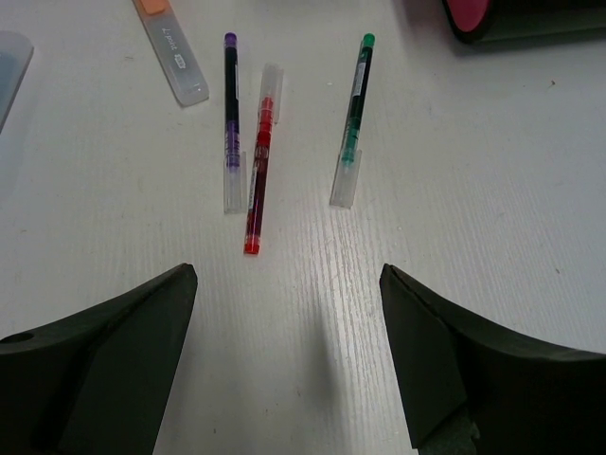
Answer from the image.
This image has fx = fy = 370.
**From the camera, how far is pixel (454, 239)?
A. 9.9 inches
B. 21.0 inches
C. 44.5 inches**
A.

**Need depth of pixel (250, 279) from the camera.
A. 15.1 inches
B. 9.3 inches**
B.

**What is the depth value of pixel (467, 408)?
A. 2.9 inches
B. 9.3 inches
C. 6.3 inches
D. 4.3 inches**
A.

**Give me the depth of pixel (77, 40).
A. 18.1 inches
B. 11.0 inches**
B.

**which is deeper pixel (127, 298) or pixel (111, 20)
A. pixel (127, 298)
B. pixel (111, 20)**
B.

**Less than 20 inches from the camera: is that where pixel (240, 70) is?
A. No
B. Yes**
B.

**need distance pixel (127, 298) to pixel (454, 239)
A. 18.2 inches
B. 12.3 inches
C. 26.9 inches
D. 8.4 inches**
D.

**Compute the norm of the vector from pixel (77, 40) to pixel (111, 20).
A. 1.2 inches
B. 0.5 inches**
A.

